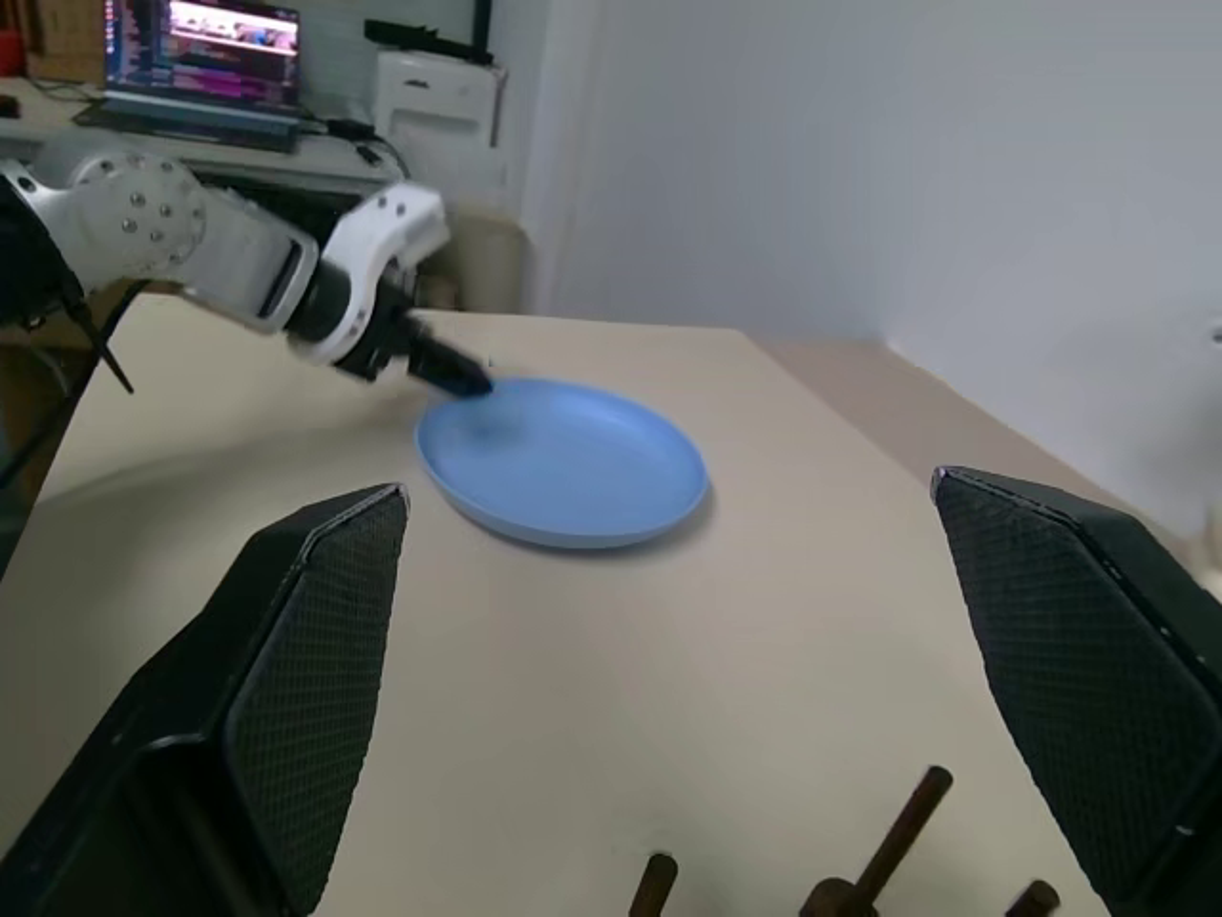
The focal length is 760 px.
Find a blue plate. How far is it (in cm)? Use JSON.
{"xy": [554, 463], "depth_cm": 49.8}
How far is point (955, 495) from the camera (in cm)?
9.6
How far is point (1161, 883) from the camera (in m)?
0.06
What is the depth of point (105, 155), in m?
0.32
